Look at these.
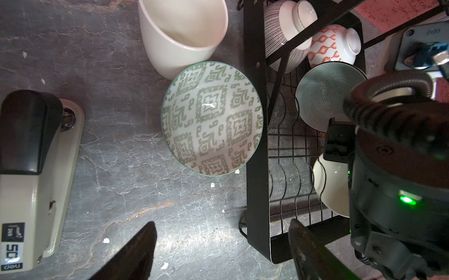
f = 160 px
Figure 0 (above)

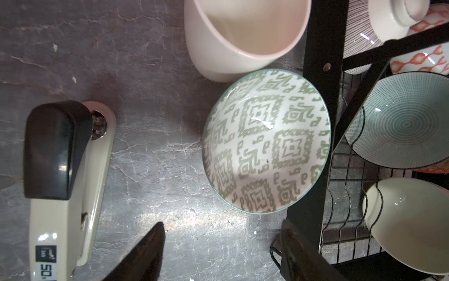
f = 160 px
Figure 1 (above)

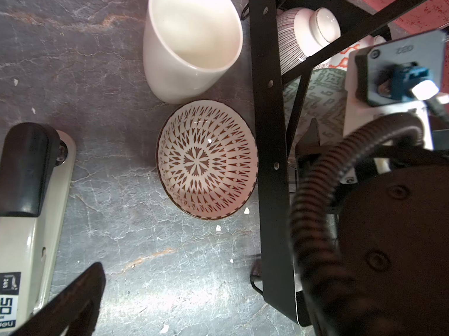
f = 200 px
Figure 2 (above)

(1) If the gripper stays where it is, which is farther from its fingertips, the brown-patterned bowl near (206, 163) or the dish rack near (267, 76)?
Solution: the dish rack
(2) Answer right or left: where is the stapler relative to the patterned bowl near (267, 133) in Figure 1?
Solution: left
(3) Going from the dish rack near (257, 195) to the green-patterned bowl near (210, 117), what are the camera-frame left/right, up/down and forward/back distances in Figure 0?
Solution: left: 0.065 meters, up: 0.103 meters, forward: 0.005 meters
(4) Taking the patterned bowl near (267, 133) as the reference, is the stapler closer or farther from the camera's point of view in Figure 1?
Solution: closer
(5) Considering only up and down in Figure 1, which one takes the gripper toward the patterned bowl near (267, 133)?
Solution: up
